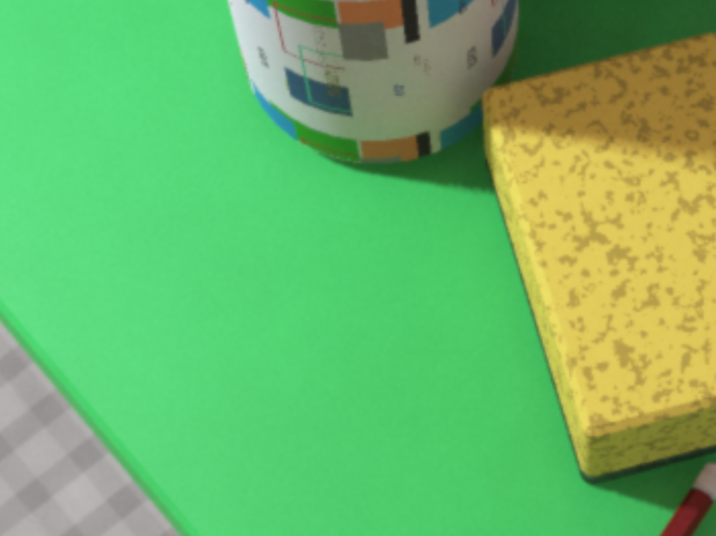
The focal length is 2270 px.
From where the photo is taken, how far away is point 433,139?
25.19 inches

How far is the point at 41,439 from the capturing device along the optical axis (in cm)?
127.4

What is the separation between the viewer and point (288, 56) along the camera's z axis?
0.604 m

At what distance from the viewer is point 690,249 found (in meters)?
0.591

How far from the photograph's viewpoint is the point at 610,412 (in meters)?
0.573

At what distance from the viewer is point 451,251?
64.0 centimetres

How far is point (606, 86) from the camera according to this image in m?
0.612

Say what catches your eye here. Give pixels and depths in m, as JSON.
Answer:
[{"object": "sponge", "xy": [655, 259], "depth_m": 0.590}]

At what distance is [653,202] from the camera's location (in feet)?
1.958
